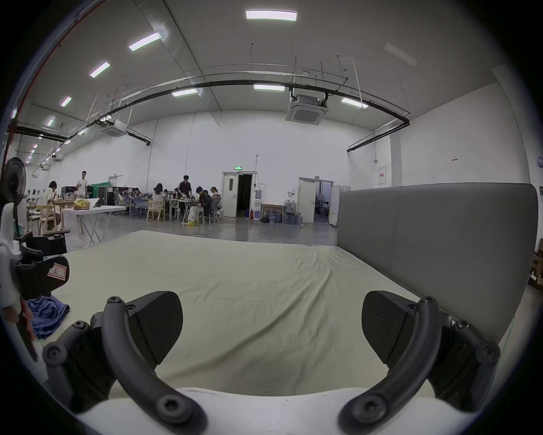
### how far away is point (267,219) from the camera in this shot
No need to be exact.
672 cm

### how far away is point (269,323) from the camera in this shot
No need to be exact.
42 cm

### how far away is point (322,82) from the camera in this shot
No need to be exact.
405 cm

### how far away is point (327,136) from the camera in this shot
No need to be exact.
707 cm

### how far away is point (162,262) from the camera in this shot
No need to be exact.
72 cm

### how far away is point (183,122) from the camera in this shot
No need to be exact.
654 cm

